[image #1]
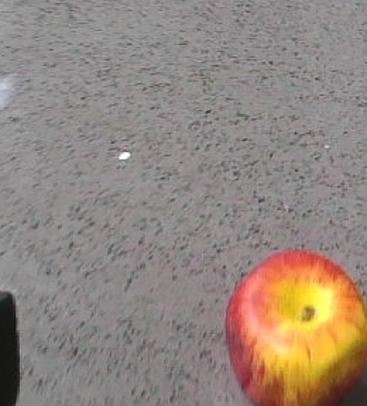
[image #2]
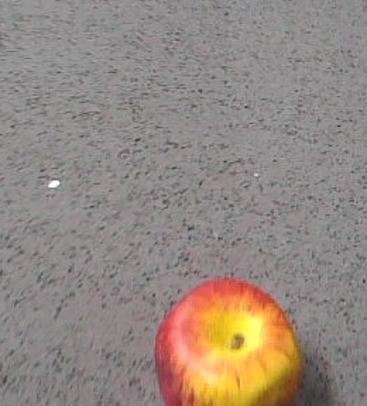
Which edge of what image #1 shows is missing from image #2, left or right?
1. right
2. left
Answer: 2
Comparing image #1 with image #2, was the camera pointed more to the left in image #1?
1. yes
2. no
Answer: 1
